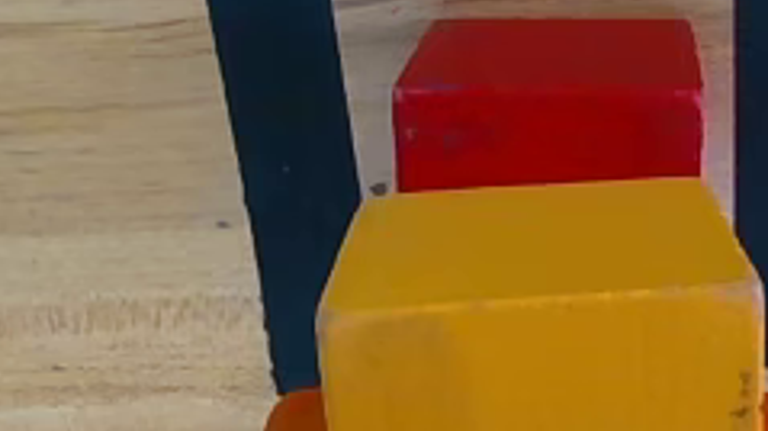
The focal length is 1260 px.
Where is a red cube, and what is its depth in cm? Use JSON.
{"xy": [551, 101], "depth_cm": 15.9}
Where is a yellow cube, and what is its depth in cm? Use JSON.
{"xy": [544, 413], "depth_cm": 11.6}
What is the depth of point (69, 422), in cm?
23.8
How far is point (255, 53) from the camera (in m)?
0.201
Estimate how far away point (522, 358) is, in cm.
11.3
